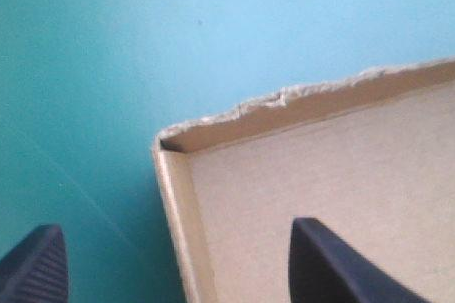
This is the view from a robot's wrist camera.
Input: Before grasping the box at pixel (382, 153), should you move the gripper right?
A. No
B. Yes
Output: B
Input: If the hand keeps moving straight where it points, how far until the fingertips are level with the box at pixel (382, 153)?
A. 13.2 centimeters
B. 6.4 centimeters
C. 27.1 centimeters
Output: A
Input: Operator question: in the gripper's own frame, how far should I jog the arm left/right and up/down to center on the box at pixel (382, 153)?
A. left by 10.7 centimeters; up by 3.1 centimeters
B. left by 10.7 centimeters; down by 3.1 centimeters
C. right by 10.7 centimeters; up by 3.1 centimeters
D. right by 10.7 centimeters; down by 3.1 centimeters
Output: D
